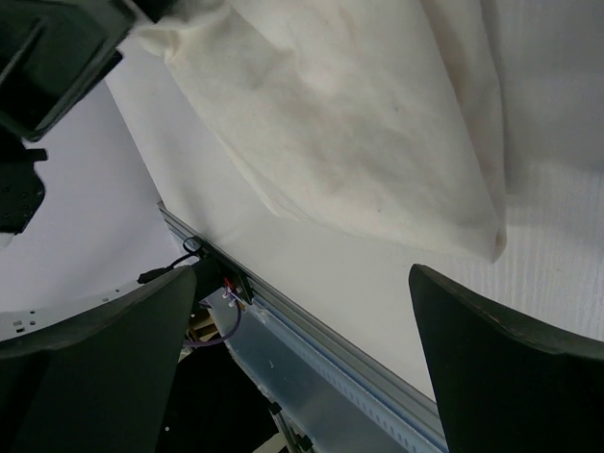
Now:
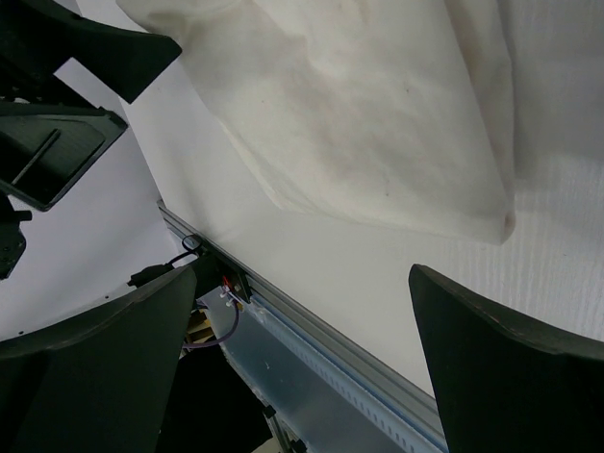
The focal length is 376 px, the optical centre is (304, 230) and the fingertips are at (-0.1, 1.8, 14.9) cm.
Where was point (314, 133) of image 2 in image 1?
[305, 147]
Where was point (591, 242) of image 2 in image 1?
[584, 257]
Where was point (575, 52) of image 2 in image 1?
[563, 70]
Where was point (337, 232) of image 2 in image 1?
[334, 239]
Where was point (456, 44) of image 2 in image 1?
[442, 65]
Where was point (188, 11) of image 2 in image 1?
[178, 22]
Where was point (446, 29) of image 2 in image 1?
[433, 49]
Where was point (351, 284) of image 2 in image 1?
[350, 289]
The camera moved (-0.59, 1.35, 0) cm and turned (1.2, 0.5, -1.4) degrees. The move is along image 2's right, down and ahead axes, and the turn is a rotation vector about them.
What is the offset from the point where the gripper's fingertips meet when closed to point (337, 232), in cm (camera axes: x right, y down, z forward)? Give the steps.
In image 1: (334, 239)
Lens distortion: small
Without the rotation = (334, 239) rotated by (-1.2, -0.5, 1.4) degrees = (330, 248)
Shift in y = 248 - 232 = 16 px
Pixels from centre = 248 - 230 = 18 px
Depth = (focal length * move down - pixels from centre * move ahead) / shift = (376 * 1.35 - 18 * 0) / 16 = (507.6 - 0) / 16 = 507.6 / 16 = 31.7 cm
Right of the camera = (x - centre x) * depth / focal length = (337 - 304) * 31.7 / 376 = 2.8 cm
Down from the camera = (y - centre y) * depth / focal length = (232 - 230) * 31.7 / 376 = 0.2 cm
Offset = (right, down, depth) - fingertips = (2.8, 0.2, 31.7) - (-0.1, 1.8, 14.9) = (2.9, -1.6, 16.8) cm
Between the fingers? no
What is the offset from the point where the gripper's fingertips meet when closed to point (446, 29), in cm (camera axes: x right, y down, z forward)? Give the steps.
In image 1: (433, 49)
Lens distortion: small
Without the rotation = (433, 49) rotated by (-1.2, -0.5, 1.4) degrees = (432, 62)
Shift in y = 62 - 29 = 33 px
Pixels from centre = 62 - 230 = -168 px
Depth = (focal length * move down - pixels from centre * move ahead) / shift = (376 * 1.35 - (-168) * 0) / 33 = (507.6 - 0) / 33 = 507.6 / 33 = 15.4 cm
Right of the camera = (x - centre x) * depth / focal length = (446 - 304) * 15.4 / 376 = 5.8 cm
Down from the camera = (y - centre y) * depth / focal length = (29 - 230) * 15.4 / 376 = -8.2 cm
Offset = (right, down, depth) - fingertips = (5.8, -8.2, 15.4) - (-0.1, 1.8, 14.9) = (5.9, -10.0, 0.5) cm
Between the fingers? no
